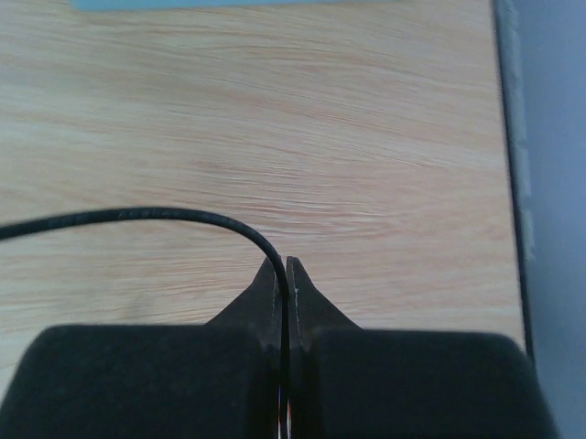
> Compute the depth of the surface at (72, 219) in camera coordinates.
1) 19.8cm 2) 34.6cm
1) 19.8cm
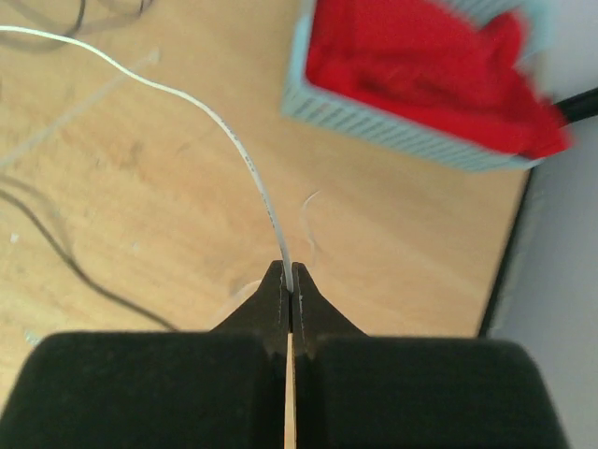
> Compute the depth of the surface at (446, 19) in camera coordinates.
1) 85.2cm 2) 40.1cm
2) 40.1cm
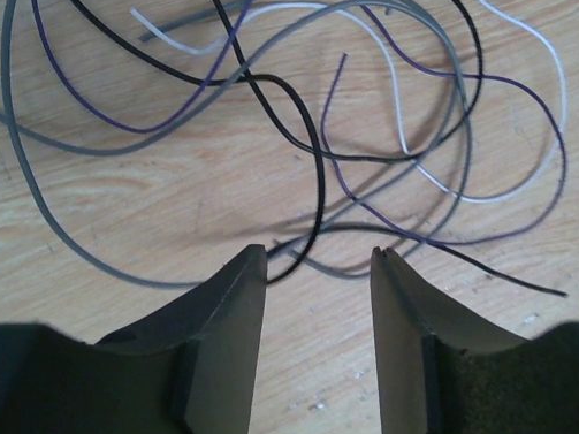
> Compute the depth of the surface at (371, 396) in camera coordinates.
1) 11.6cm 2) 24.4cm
2) 24.4cm
